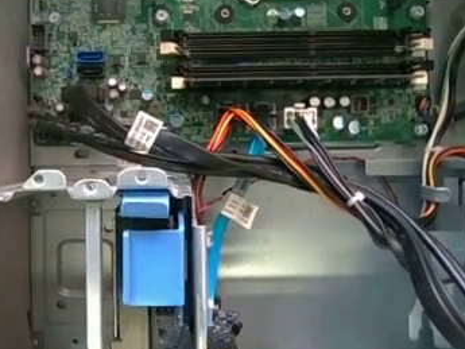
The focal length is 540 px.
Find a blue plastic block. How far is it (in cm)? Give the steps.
Pixel: (154, 254)
Edges: (154, 231), (154, 306)
Size in pixels = 306 − 231 = 75 px
Real size ≈ 2.6 cm
Depth = focal length × real size ÷ size in pixels = 540 × 2.6 ÷ 75 = 18.7 cm
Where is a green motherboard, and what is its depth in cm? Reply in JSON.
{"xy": [282, 7], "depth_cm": 32.7}
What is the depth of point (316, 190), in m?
0.271
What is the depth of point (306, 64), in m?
0.317
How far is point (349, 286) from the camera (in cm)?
33.8
